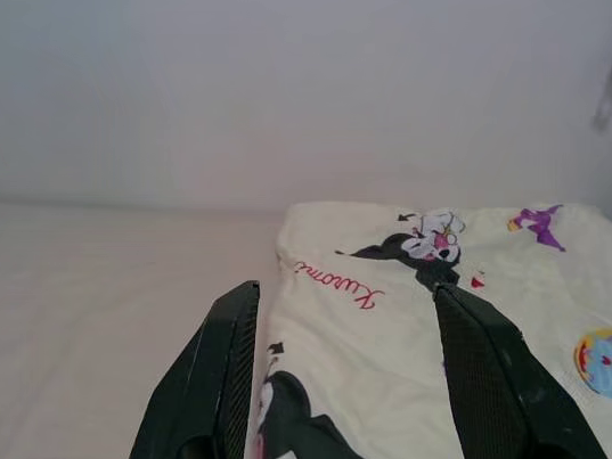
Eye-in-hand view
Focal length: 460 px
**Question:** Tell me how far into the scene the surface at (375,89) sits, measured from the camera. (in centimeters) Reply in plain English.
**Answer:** Measured from the camera, the surface at (375,89) is 87.4 centimetres away.

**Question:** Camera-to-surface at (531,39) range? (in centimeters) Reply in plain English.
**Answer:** The surface at (531,39) sits 83.8 centimetres from the camera.

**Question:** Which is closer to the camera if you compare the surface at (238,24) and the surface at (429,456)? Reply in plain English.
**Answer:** Looking at the surface at (238,24) and the surface at (429,456), the camera sits closer to the surface at (429,456).

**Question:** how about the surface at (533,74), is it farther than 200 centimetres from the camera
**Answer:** Nope

